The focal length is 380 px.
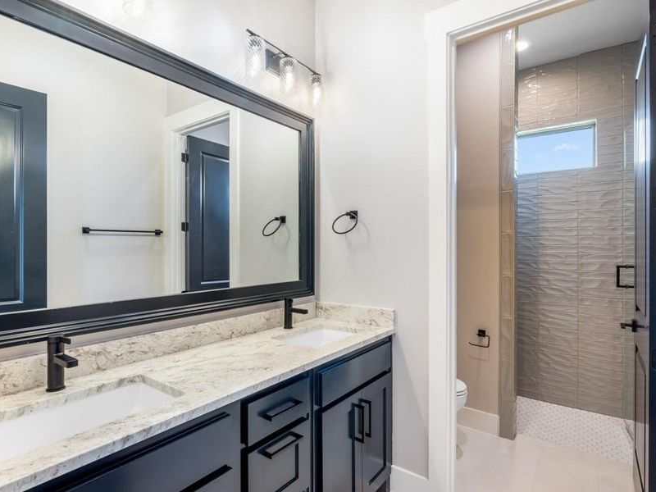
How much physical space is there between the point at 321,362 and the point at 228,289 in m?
0.59

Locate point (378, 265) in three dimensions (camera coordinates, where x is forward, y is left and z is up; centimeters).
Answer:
(201, -26, -10)

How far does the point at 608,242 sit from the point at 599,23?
61.6 inches

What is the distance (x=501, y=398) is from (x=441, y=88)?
6.61 feet

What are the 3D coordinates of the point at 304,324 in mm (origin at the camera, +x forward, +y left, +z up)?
(2048, 128, -424)

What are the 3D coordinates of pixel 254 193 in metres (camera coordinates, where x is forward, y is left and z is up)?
(1.96, 0.38, 0.28)

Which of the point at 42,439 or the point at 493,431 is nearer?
the point at 42,439

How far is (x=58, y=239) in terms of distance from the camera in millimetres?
1207

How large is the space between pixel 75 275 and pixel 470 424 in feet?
8.56

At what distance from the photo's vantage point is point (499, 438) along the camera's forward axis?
255 cm

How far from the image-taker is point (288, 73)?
2.00 meters

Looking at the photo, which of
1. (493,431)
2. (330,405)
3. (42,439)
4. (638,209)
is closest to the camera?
(42,439)

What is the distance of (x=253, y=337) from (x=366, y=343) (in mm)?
529

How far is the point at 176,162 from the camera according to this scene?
155 cm

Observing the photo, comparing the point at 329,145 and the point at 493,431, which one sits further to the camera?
the point at 493,431

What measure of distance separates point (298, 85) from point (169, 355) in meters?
1.56

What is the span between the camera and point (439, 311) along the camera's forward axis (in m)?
1.81

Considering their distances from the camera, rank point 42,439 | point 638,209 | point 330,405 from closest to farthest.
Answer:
point 42,439, point 330,405, point 638,209

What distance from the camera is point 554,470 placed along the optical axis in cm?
220

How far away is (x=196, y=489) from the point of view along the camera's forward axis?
3.26ft

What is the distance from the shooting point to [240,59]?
5.85 feet

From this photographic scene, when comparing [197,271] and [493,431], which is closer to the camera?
[197,271]

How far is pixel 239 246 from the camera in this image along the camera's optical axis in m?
1.86
